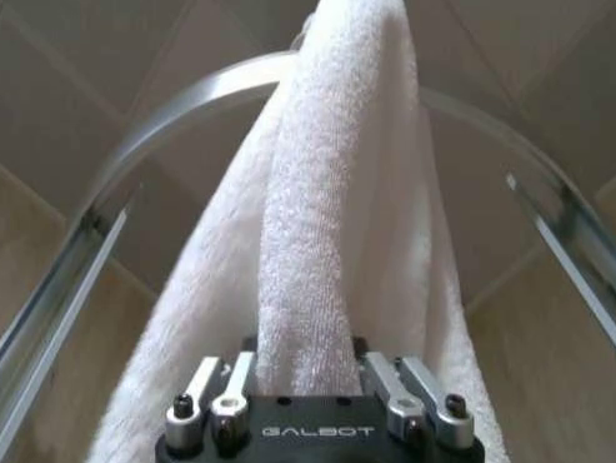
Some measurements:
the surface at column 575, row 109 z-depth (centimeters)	88
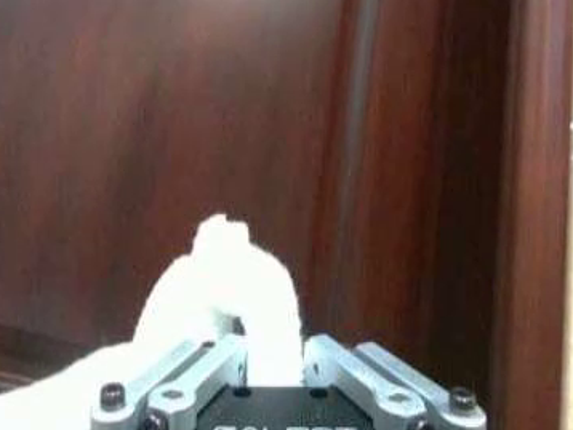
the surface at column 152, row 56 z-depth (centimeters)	48
